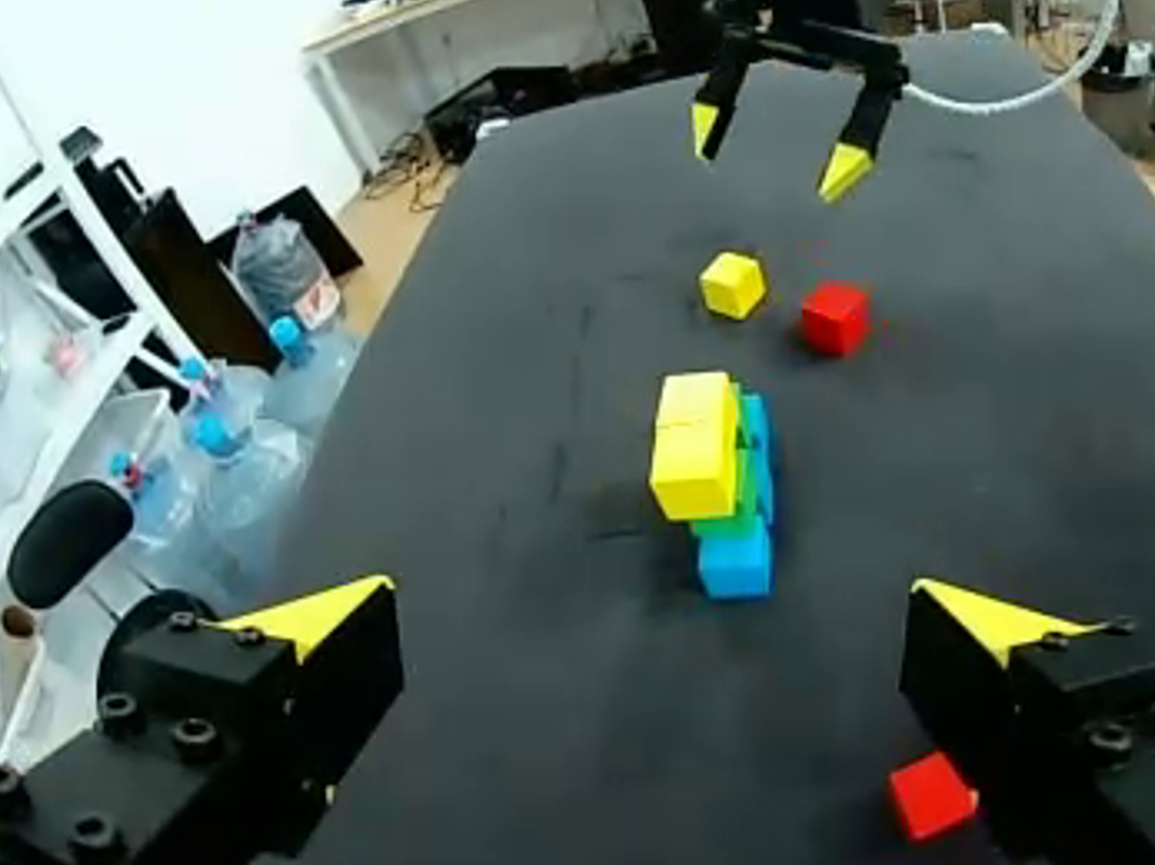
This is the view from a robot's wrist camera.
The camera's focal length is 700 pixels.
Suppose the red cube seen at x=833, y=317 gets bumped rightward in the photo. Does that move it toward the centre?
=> no
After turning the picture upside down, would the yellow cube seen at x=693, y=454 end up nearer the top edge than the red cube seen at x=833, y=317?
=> yes
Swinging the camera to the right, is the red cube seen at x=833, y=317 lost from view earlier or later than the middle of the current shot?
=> later
